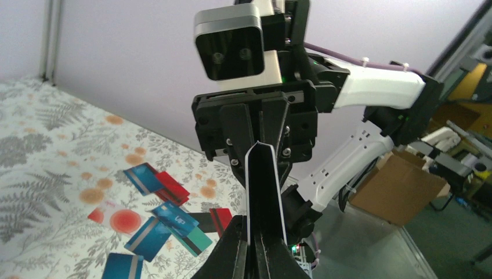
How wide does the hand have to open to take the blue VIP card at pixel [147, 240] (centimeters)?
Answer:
7.2 cm
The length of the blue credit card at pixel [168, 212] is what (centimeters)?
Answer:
8.4 cm
